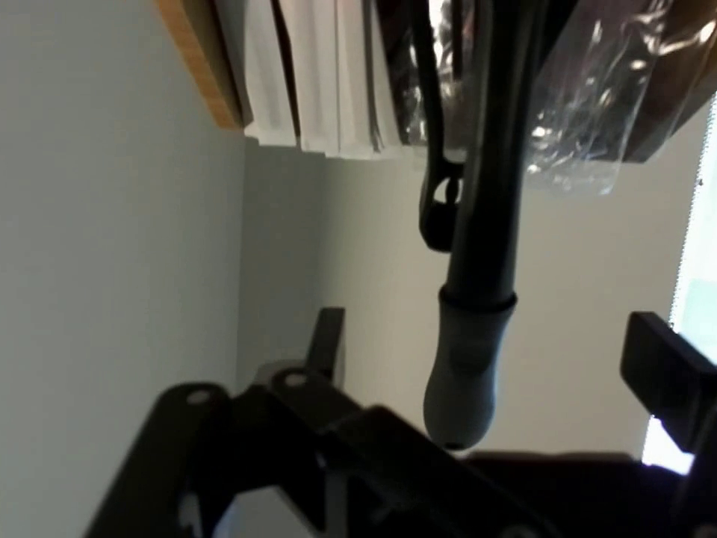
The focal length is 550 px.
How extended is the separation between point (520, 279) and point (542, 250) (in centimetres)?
5.2

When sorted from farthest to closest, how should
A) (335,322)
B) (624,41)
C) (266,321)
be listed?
(266,321)
(624,41)
(335,322)

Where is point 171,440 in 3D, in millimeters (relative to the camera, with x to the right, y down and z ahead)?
(-33, 30, 97)

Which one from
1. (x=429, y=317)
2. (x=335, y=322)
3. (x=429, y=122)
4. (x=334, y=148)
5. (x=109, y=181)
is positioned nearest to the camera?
(x=335, y=322)

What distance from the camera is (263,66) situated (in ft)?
0.656

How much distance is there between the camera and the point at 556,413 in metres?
0.815

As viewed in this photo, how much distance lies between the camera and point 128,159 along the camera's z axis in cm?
67.0

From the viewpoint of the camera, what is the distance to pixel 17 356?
1.854 ft

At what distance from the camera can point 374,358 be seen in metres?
0.901

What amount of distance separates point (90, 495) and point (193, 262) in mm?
337

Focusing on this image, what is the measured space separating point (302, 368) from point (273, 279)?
32.60 inches

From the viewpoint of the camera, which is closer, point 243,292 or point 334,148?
point 334,148

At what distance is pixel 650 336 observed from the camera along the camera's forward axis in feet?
0.468

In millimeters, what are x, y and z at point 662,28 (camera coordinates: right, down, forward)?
(97, -77, 171)

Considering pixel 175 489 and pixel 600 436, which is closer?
pixel 175 489

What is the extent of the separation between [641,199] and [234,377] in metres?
0.744

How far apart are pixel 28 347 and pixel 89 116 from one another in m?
0.250

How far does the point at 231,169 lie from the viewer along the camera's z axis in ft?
2.957

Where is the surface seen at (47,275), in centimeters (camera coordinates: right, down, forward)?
(-32.3, 0.7, 58.4)

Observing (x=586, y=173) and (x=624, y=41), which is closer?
(x=624, y=41)

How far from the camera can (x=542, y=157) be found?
0.682 ft

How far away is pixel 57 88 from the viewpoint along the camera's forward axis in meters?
0.555

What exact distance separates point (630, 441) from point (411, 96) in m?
0.765
